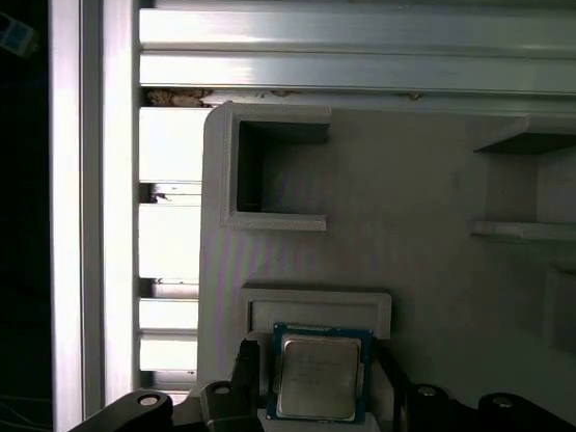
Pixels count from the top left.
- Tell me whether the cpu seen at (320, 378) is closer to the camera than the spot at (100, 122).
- Yes.
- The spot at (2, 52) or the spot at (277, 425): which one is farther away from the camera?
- The spot at (2, 52).
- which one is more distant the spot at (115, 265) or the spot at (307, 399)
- The spot at (115, 265).
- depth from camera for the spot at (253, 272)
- Around 16.5 centimeters.
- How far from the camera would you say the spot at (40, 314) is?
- Around 102.0 centimeters.
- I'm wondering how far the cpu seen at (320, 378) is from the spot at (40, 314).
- Around 108.7 centimeters.
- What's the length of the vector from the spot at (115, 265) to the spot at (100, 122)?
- Around 6.1 centimeters.
